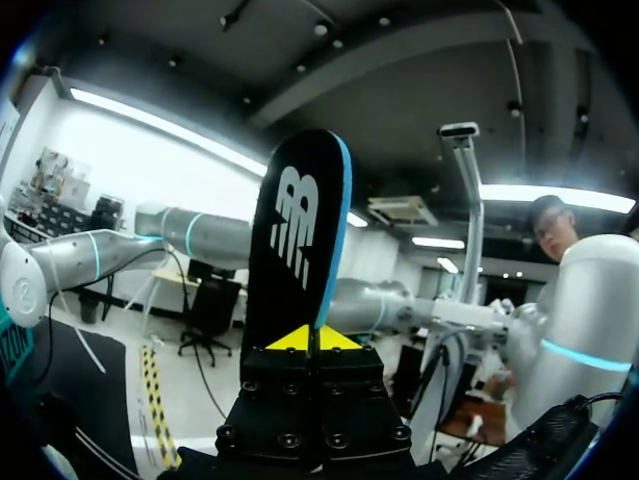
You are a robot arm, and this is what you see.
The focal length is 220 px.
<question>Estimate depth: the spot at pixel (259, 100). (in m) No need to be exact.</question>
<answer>2.3 m</answer>
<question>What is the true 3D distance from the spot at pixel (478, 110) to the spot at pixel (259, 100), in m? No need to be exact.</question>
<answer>2.6 m</answer>
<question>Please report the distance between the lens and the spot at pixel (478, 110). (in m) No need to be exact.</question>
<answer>1.6 m</answer>
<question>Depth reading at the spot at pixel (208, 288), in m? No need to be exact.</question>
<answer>1.9 m</answer>
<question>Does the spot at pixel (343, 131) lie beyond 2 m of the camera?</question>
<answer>yes</answer>
